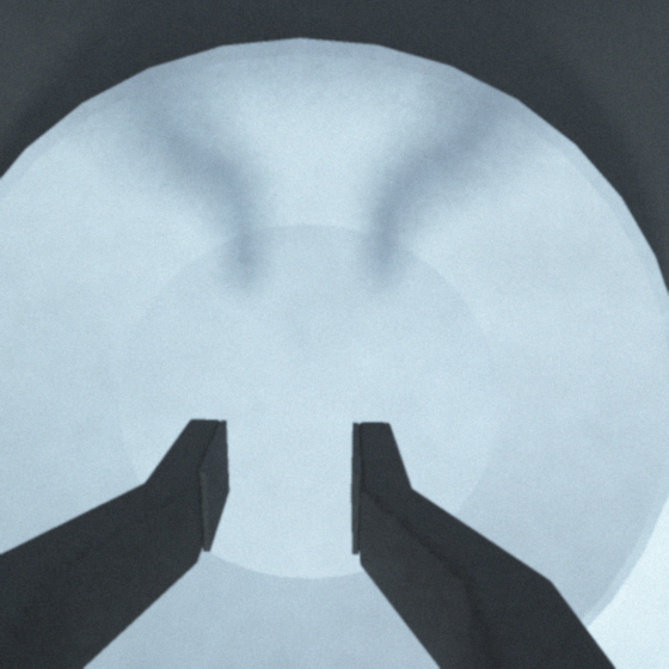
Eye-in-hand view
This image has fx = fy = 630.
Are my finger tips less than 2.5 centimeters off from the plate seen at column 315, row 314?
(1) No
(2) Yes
1
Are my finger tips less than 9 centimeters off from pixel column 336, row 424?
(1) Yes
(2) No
1
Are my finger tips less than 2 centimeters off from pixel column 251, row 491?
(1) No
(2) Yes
1
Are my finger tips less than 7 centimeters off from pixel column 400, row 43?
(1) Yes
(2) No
2
